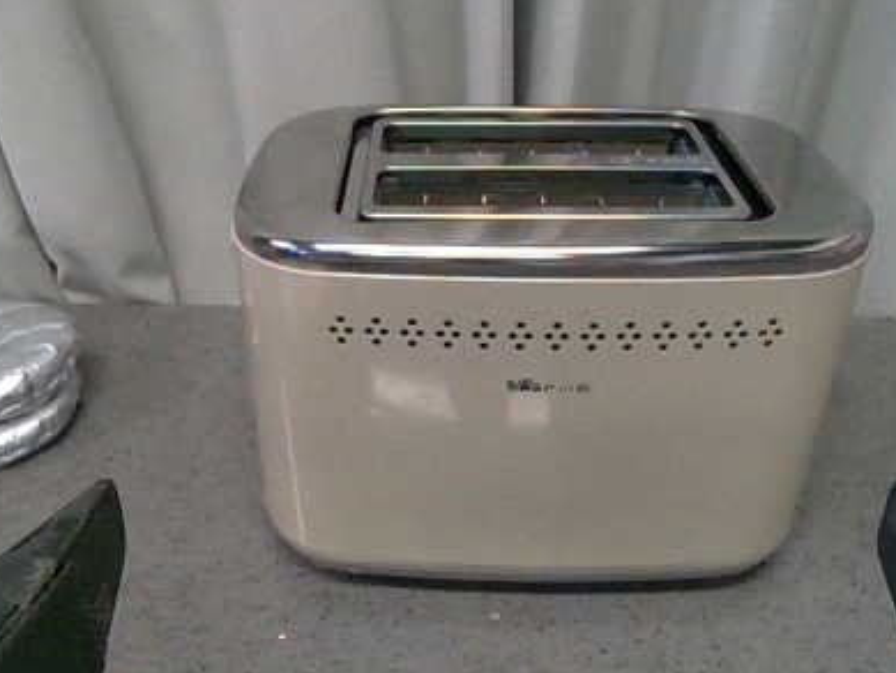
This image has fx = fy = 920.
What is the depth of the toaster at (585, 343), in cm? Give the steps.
True size ≈ 23.0 cm
Opposite edges: (249, 343), (841, 343)
Size in the image = 841 − 249 = 592 px
Distance = focal length × true size ÷ size in the image = 920 × 23.0 ÷ 592 = 35.7 cm
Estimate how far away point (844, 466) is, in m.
0.493
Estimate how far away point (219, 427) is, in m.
0.525
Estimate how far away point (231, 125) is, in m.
0.595
